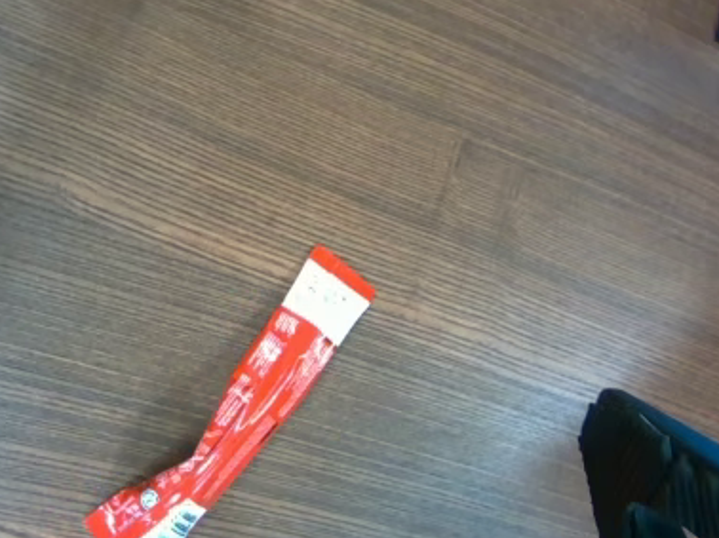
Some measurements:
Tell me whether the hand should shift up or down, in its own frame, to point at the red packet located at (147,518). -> down
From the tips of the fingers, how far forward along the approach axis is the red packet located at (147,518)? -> about 9.1 cm
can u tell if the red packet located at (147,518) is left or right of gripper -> left
